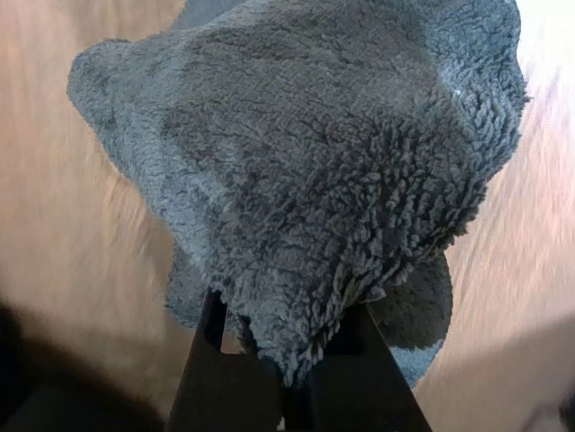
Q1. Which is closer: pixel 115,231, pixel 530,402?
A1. pixel 115,231

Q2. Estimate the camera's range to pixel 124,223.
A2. 0.409 metres

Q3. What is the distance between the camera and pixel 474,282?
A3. 0.415 metres

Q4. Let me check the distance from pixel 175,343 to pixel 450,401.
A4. 0.297 metres

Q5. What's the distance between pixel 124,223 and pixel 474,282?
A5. 0.317 metres

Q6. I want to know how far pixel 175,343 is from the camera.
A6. 0.479 metres

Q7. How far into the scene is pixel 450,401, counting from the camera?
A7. 0.494 metres

